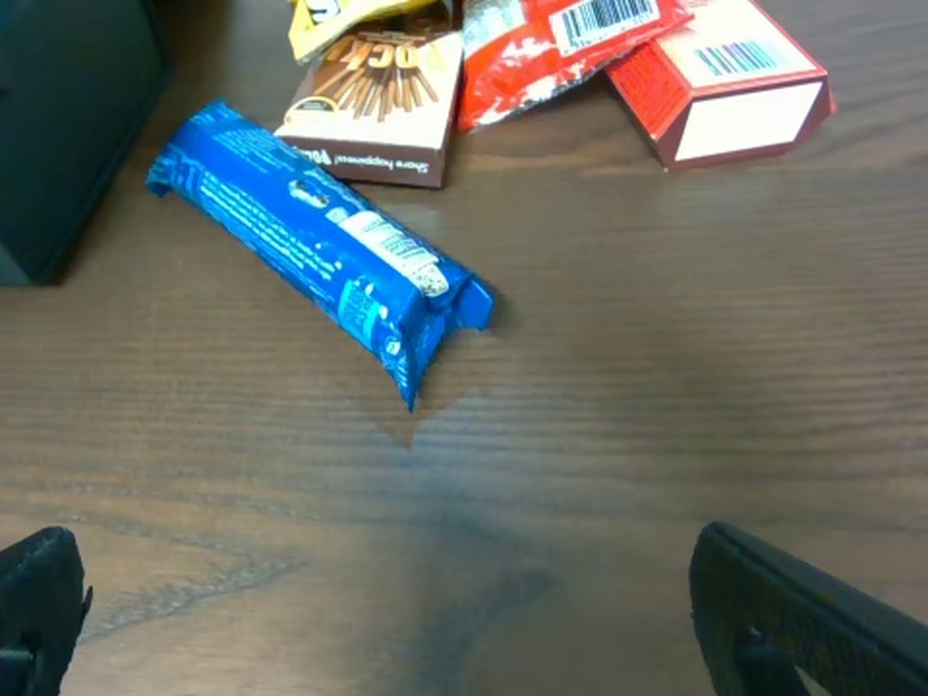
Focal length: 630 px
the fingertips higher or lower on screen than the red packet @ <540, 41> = lower
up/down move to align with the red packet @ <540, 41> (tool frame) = up by 8 cm
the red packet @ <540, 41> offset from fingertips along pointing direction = 25 cm
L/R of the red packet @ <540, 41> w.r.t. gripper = right
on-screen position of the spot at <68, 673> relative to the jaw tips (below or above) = below
